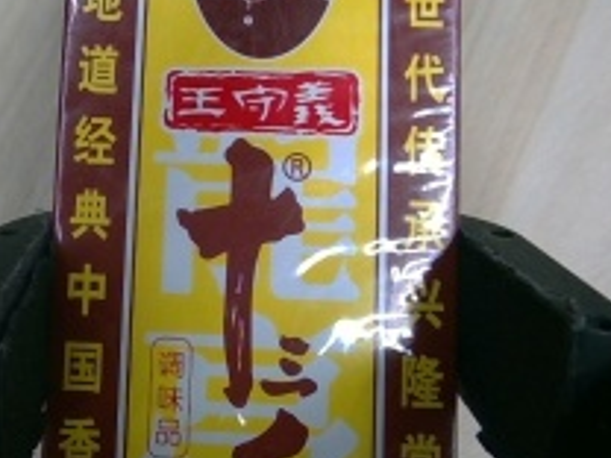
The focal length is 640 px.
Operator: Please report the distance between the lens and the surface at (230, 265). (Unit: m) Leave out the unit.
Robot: 0.081
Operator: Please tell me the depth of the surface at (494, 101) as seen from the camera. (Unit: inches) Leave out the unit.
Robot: 5.6
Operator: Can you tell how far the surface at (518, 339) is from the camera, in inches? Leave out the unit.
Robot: 3.1
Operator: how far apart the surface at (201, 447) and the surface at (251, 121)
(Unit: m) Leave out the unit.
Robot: 0.042
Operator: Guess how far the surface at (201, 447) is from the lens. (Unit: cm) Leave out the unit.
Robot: 8.0
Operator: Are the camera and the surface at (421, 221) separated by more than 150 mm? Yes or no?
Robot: No.
